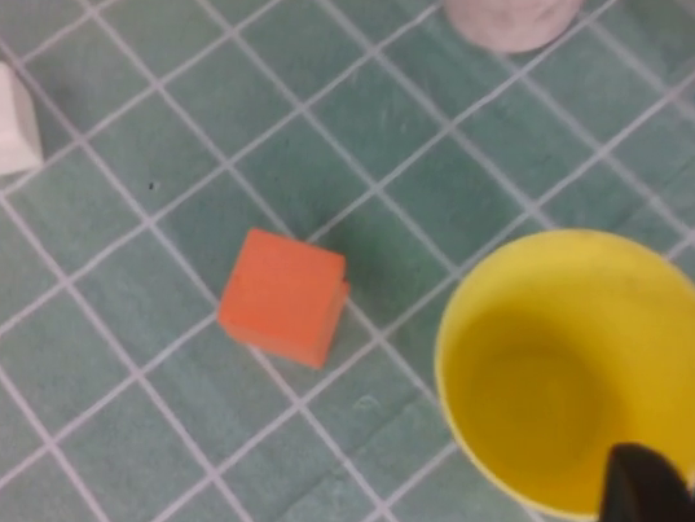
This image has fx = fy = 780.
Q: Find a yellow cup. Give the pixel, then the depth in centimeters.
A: (x=585, y=368), 29.0 centimeters
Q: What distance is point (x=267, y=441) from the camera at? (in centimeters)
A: Roughly 29.2 centimeters from the viewpoint.
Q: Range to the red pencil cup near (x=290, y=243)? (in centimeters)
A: I can't tell, because I don't see any red pencil cup.
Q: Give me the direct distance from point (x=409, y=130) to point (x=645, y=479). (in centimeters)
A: That's roughly 25.1 centimeters.
